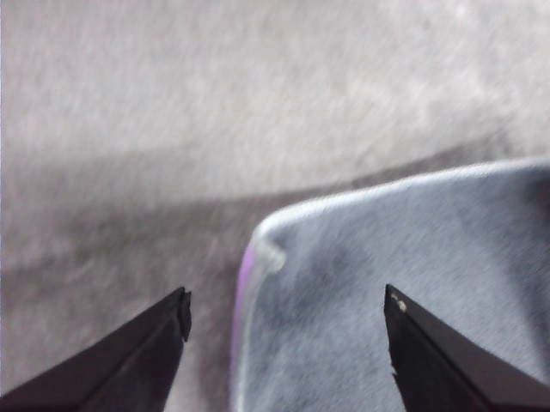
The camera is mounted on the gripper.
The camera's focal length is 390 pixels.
Which is the closer of the two, the spot at x=279, y=340 or the cloth @ x=395, y=266? The spot at x=279, y=340
Which is the closer of the two, the spot at x=240, y=71 or the spot at x=51, y=225? The spot at x=51, y=225
Which is the closer of the two, the spot at x=164, y=165 or the spot at x=484, y=141? The spot at x=164, y=165
Which is the closer of the two, the spot at x=189, y=195 or the spot at x=75, y=238? The spot at x=75, y=238
distance from the cloth @ x=395, y=266 to the spot at x=484, y=141? 113 mm
The spot at x=189, y=195 to the spot at x=164, y=165, how far? 14 mm
